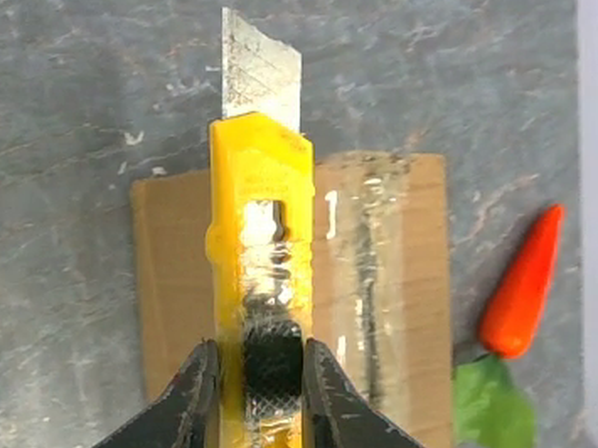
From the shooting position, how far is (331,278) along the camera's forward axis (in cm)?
30.3

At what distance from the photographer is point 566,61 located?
696 mm

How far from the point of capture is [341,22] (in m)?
0.494

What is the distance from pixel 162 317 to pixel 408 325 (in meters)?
0.135

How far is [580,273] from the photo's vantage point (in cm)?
72.0

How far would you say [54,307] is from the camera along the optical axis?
1.162ft

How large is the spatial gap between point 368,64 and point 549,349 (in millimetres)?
364

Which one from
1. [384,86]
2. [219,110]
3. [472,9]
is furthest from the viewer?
[472,9]

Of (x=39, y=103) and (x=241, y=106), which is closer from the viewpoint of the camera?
(x=241, y=106)

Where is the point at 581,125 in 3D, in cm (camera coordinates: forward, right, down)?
(71.9, 29.9, -10.3)

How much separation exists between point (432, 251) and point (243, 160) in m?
0.230

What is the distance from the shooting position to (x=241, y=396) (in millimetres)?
142

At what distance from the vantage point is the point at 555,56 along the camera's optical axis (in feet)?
2.236

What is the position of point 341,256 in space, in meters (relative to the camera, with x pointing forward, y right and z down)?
(0.308, 0.019, 0.016)

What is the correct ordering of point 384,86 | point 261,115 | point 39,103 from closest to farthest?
point 261,115
point 39,103
point 384,86

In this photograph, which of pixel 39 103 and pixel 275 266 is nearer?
pixel 275 266

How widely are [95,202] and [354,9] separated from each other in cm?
25.1

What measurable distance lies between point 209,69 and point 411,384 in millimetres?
228

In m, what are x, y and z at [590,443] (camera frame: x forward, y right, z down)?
(0.751, 0.334, 0.253)

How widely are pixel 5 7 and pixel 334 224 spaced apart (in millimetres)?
204

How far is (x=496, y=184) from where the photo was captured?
61.8 cm

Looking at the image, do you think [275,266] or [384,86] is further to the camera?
[384,86]

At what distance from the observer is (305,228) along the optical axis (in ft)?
0.473
